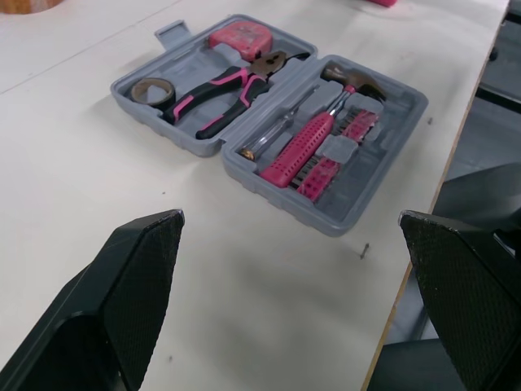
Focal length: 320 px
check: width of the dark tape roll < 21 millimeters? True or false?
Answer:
False.
